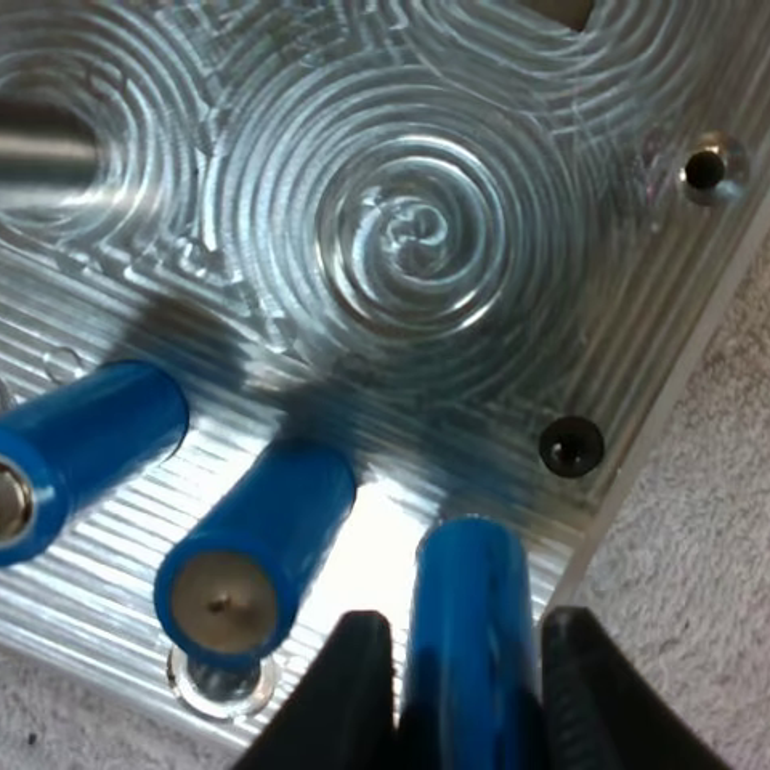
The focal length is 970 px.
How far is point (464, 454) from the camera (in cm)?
16.2
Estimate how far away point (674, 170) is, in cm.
15.0
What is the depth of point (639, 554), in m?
0.223
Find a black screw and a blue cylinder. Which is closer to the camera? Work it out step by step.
Black screw: at (571, 448), depth ≈ 16.0 cm
Blue cylinder: at (5, 482), depth ≈ 11.9 cm
Comparison: 11.9 < 16.0
Closer to the camera: blue cylinder
